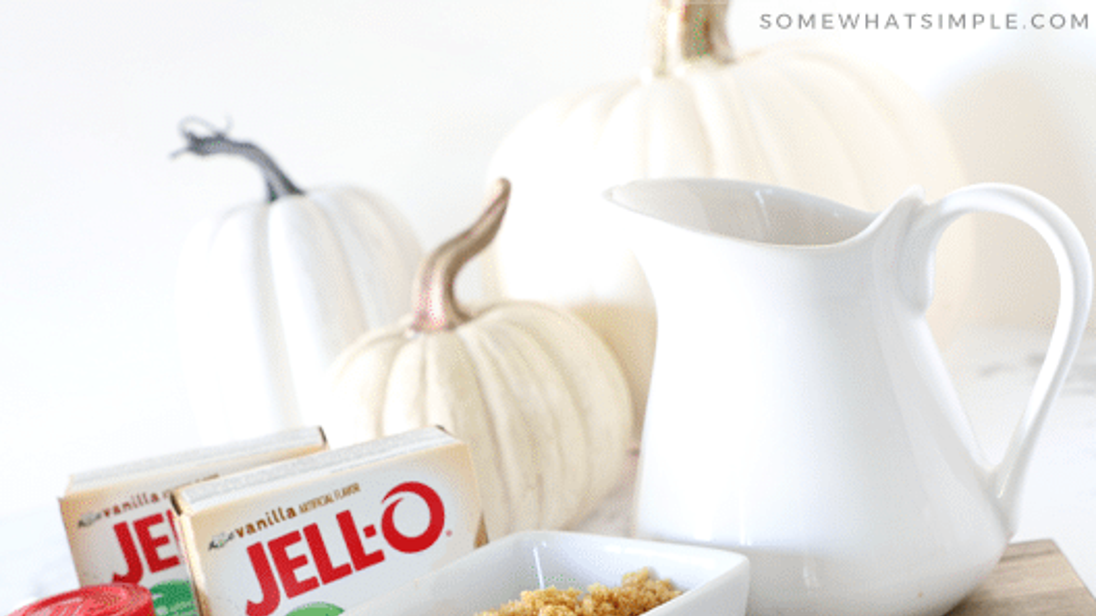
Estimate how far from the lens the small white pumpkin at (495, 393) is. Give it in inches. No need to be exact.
30 inches

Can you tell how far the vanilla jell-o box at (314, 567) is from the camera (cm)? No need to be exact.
60 centimeters

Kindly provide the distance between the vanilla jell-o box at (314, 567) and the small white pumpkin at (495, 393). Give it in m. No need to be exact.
0.17 meters

